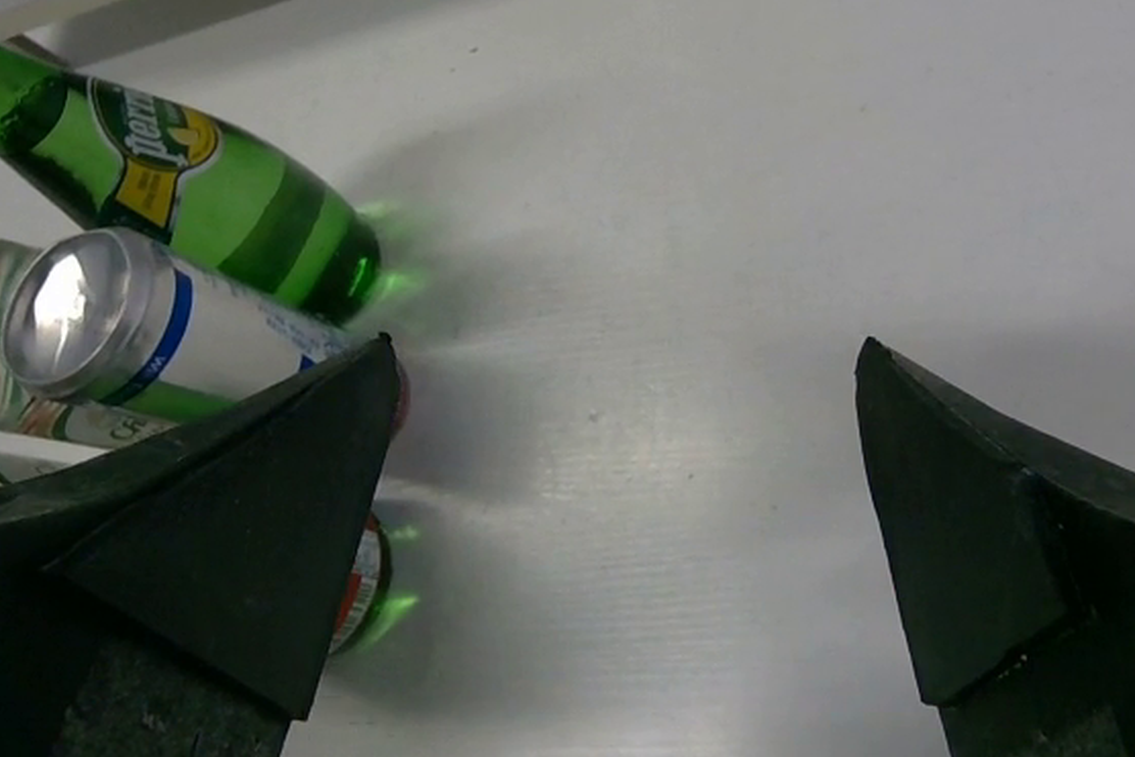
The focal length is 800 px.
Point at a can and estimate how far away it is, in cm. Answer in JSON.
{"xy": [115, 323], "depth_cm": 21.7}
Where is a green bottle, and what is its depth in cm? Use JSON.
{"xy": [125, 158], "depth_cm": 25.5}
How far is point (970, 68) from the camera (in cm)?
31.5
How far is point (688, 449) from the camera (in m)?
0.294
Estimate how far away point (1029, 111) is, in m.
0.302
